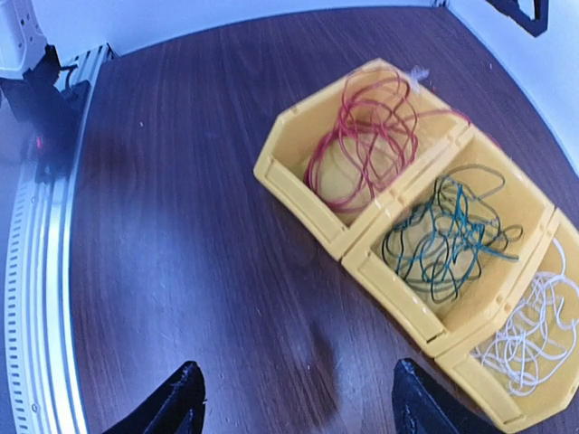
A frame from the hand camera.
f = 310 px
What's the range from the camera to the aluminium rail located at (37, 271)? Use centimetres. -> 28.3
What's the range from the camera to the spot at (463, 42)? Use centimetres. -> 42.2
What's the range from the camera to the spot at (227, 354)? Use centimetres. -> 25.1
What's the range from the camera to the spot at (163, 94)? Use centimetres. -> 38.2
